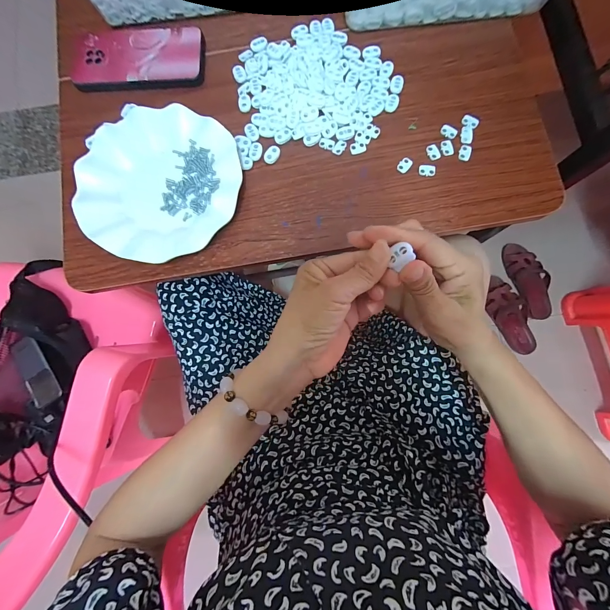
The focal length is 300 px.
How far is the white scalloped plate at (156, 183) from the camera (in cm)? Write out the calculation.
Edge pixels: (74, 179), (242, 179)
Physical size: about 19.4 cm
Size in the image = 242 - 74 = 168 px
Distance = focal length * physical size / size in the image = 300 * 19.4 / 168 = 34.6 cm
